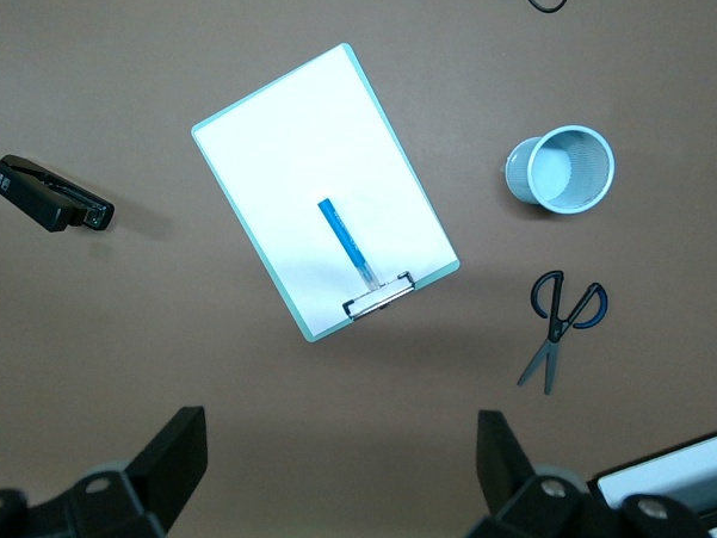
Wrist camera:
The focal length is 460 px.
How far away from the fingertips is the blue marker at [327, 206]?
1: 17 inches 2: 8 inches
1
